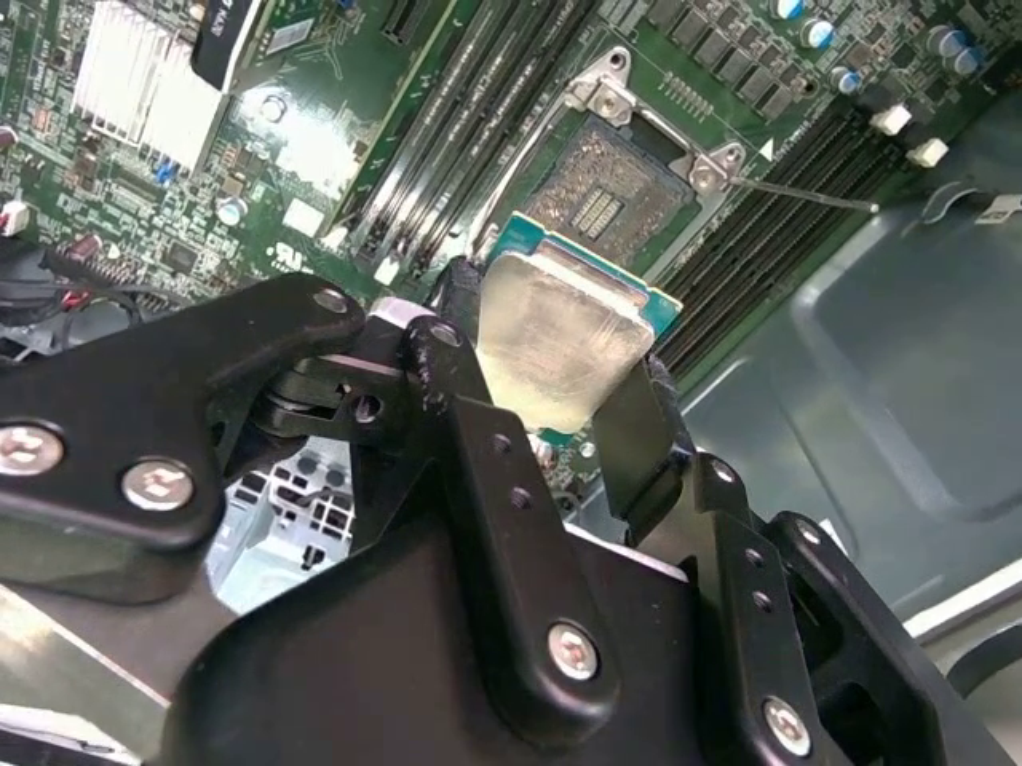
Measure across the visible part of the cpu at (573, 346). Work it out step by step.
Actual size ≈ 4.1 cm
Endpoints: (480, 291), (624, 377)
Size in pixels = sqrt((624 - 480)^2 + (377 - 291)^2) = 168 px
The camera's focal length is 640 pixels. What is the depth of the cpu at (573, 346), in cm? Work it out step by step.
Depth = focal length * actual size / size in pixels = 640 * 4.1 / 168 = 15.6 cm
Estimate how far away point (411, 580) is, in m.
0.07
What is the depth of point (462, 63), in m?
0.22
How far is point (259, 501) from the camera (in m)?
0.31
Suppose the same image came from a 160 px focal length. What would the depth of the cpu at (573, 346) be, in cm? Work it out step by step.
Depth = focal length * actual size / size in pixels = 160 * 4.1 / 168 = 3.9 cm
